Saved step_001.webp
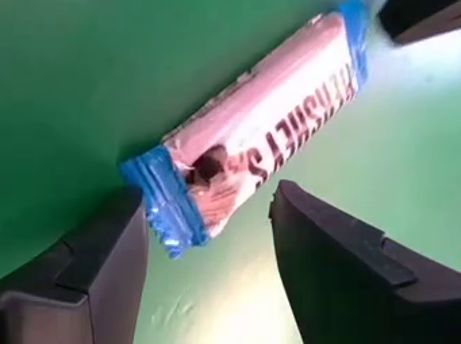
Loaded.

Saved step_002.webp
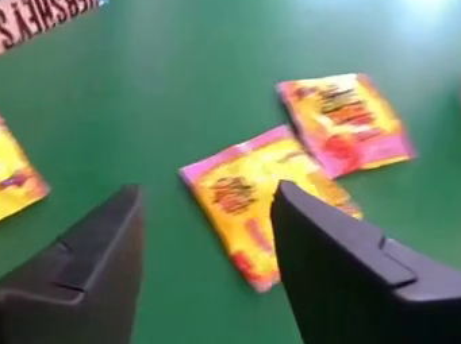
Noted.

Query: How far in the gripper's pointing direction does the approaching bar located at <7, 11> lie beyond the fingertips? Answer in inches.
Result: about 2.4 in
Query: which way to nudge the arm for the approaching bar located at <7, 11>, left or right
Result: left
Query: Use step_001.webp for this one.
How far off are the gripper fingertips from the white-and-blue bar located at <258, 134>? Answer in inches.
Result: about 0.8 in
